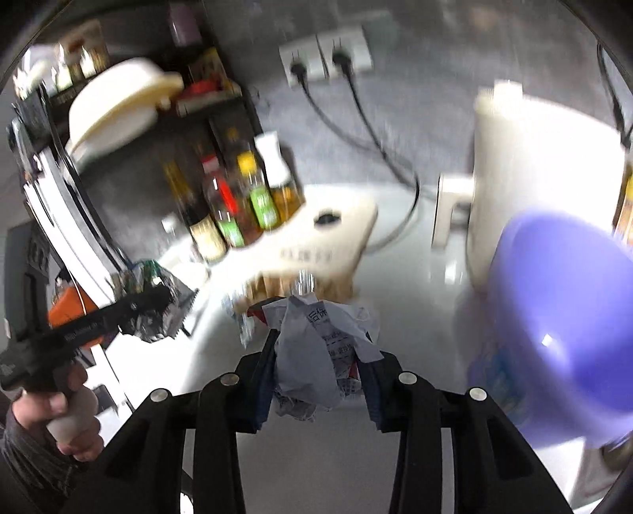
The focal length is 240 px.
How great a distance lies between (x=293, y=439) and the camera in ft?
0.719

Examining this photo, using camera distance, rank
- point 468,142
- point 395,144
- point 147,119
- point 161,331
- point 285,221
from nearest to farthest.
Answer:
point 161,331
point 147,119
point 468,142
point 395,144
point 285,221

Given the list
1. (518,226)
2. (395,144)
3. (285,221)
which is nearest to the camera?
(518,226)

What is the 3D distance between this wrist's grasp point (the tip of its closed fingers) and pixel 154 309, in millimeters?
139

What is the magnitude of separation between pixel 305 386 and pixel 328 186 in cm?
50.4

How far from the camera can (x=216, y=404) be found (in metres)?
0.063

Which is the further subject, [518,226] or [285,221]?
[285,221]

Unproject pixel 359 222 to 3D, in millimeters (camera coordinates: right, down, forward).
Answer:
(79, -89, 443)

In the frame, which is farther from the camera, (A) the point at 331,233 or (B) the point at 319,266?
(A) the point at 331,233

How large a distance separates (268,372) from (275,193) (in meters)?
0.486

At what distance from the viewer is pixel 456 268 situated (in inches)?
13.22

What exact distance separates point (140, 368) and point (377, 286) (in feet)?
1.478

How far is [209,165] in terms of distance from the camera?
0.423 metres

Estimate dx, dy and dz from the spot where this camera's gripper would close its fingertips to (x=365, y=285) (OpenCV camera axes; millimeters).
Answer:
(73, -14, 234)

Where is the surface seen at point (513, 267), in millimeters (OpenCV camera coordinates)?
(122, -2, 115)

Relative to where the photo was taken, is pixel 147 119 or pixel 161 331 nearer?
pixel 161 331

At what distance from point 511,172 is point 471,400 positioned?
22.4cm

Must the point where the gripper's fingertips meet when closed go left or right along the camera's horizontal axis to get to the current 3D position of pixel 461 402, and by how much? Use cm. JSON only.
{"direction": "right", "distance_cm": 4.9}

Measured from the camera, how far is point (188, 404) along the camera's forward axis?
6.7 cm

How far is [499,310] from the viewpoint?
0.110 m

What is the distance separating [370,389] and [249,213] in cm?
48.6

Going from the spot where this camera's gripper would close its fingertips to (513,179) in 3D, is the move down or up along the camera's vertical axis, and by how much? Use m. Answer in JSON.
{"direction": "up", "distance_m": 0.126}

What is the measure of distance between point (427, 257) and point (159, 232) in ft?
1.879

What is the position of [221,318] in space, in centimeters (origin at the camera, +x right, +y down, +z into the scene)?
(-16.2, 8.1, 38.9)

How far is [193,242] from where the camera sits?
0.508 meters

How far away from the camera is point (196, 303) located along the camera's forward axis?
438 mm

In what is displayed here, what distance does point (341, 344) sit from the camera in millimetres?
103
